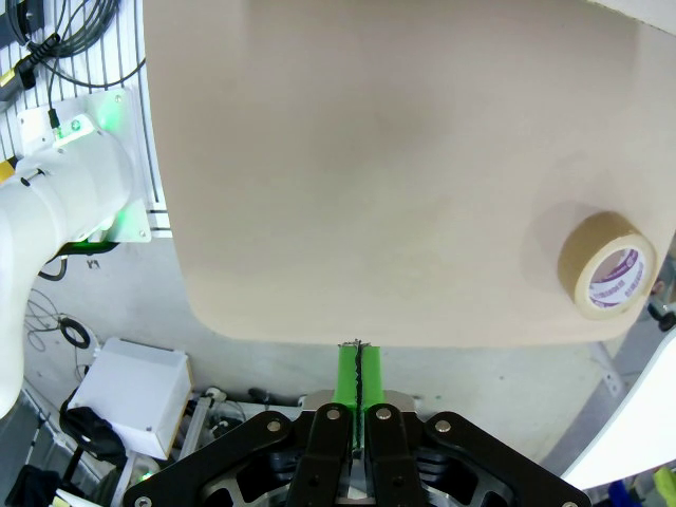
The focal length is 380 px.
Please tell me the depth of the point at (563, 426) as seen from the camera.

roughly 79.3 inches

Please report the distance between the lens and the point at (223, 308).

roughly 17.2 inches

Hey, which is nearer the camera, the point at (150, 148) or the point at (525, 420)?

the point at (150, 148)

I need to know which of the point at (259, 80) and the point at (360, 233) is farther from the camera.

the point at (360, 233)

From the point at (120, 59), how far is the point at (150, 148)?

roughly 5.5 inches

